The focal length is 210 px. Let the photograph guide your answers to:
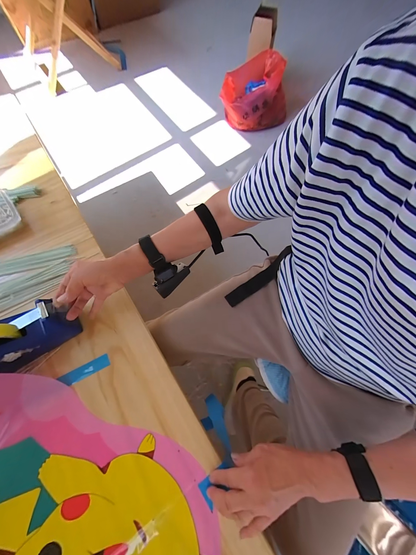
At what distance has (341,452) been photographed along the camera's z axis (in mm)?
304

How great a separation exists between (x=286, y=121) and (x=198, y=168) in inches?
25.76

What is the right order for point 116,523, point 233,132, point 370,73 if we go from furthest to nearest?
point 233,132 → point 116,523 → point 370,73

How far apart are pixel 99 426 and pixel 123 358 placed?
120mm

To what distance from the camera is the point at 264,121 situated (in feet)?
4.26

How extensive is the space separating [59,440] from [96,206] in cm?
116.6

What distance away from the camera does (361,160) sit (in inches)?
6.92

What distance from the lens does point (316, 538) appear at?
1.297 feet

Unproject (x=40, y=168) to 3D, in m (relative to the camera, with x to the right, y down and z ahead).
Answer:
(-0.471, -0.304, 0.600)

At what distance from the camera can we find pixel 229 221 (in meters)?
0.36

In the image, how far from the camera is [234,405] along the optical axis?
2.434 ft

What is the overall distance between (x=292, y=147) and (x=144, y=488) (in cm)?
53.4

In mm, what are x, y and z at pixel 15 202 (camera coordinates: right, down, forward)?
(-491, -190, 547)

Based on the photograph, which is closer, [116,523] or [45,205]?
[116,523]

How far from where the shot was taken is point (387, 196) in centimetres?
17.9

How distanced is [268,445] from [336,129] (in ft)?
1.38

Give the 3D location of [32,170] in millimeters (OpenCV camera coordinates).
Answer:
(-488, -298, 597)

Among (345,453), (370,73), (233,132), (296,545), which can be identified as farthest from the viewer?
(233,132)

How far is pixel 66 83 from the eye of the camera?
1.61 m

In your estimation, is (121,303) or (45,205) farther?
(45,205)

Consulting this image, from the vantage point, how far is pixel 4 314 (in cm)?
44.4

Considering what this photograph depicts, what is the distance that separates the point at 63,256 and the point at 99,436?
1.248 ft
